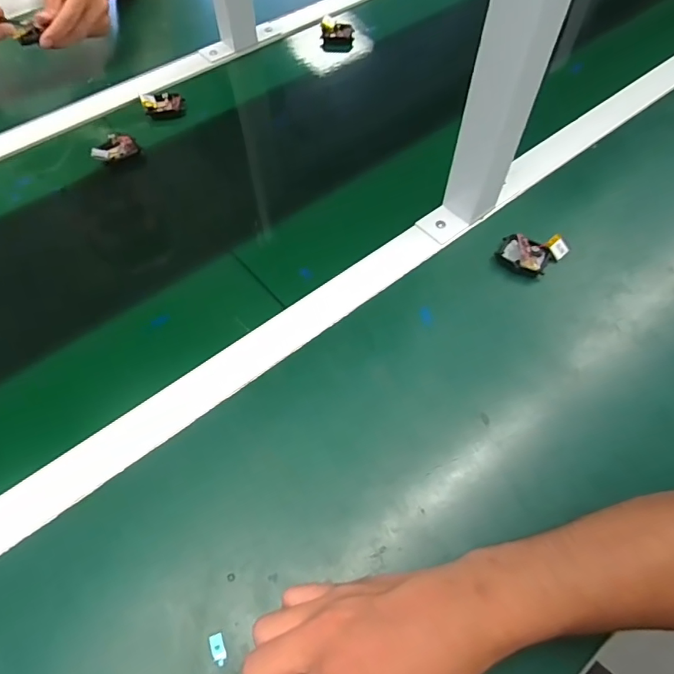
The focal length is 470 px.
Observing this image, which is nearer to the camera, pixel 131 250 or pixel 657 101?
pixel 657 101

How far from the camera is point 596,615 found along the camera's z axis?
0.819ft

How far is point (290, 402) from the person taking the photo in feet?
1.267

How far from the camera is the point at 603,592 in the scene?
25.2cm

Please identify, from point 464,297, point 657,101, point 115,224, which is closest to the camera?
point 464,297

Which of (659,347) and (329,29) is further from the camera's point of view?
(329,29)

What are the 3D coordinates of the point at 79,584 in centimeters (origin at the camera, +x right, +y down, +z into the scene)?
(-17.9, 17.3, 32.3)

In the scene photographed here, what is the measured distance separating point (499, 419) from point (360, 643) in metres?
0.207

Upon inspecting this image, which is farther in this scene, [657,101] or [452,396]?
[657,101]

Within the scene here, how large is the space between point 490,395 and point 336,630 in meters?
0.220

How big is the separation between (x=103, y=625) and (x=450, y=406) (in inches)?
11.60

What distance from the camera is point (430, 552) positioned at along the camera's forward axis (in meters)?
0.327

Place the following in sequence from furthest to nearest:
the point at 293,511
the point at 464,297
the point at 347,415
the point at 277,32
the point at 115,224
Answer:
the point at 115,224, the point at 277,32, the point at 464,297, the point at 347,415, the point at 293,511

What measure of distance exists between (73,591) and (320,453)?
0.194 m

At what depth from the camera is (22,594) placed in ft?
1.055

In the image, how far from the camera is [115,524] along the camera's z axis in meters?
0.344

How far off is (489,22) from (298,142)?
1.558ft

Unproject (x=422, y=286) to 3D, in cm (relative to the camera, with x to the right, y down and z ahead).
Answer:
(8.1, -4.8, 44.8)

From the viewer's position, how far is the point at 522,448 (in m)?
0.364

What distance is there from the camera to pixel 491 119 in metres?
0.386

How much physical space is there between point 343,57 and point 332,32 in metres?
0.034

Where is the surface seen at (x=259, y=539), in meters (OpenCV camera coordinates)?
(-0.055, 0.145, 0.333)

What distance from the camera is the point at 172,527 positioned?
341 millimetres
